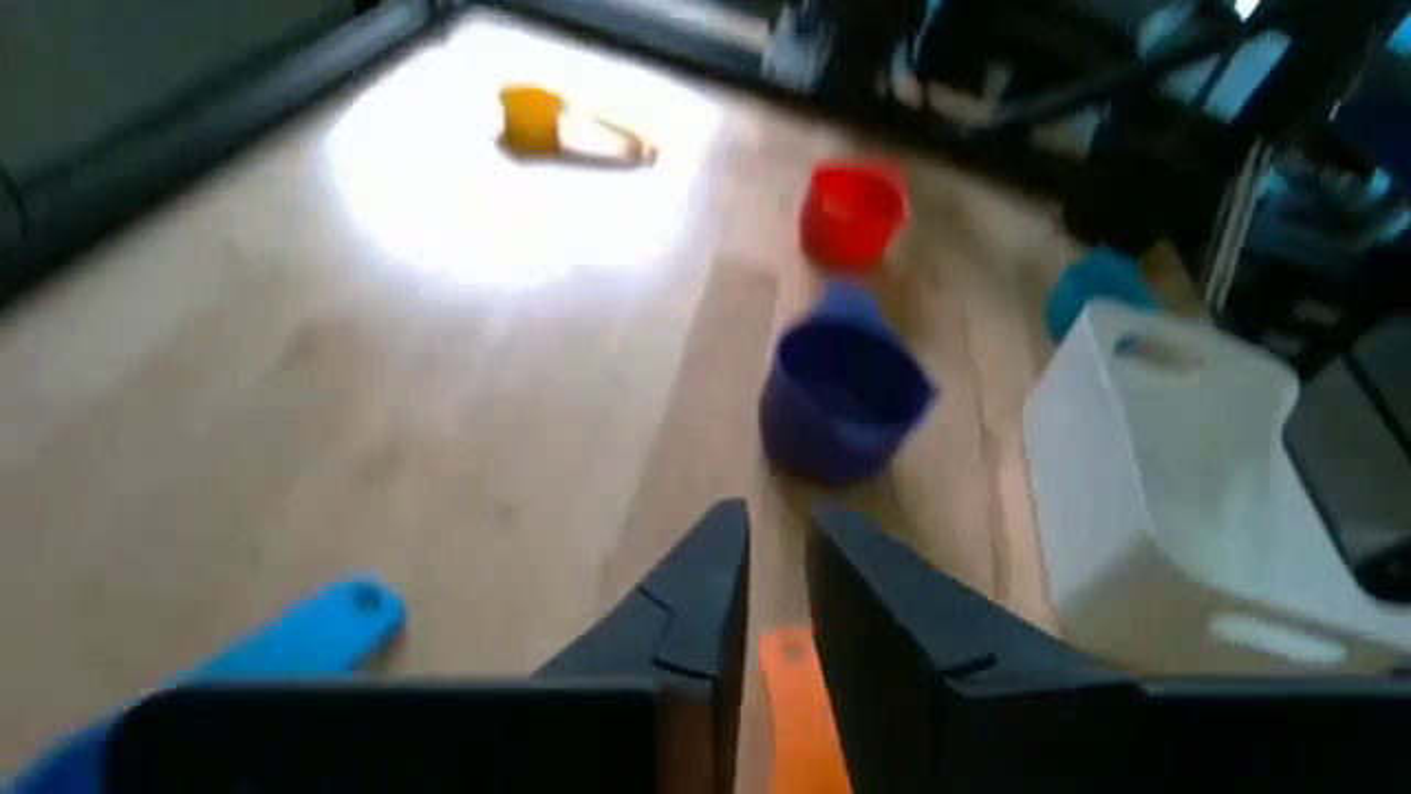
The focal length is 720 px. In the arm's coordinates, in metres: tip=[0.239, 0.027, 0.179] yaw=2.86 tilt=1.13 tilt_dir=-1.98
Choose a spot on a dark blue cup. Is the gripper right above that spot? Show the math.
Dark blue cup: at (849, 393)
Going straight down, the gripper lands: below the image
Offset right in the image: about 0.114 m
Offset up in the image: about 0.220 m
Image right, in the arm's axes = (cos(yaw), sin(yaw)) = (cos(2.86), sin(2.86)) = (-0.961, 0.278)
Image up, in the arm's axes = (-sin(yaw), cos(yaw)) = (-0.278, -0.961)
Move = offset right * image right + offset up * image up = 0.114 * (-0.961, 0.278) + 0.220 * (-0.278, -0.961) = (-0.171, -0.180) m
Goal = tip + move = (0.239, 0.027) + (-0.171, -0.180) = (0.068, -0.153) m
Distance to move = sqrt((-0.171)^2 + (-0.180)^2) = 0.248 m
Lined up (within 0.02 m)? 0.248 >= 0.02, so no
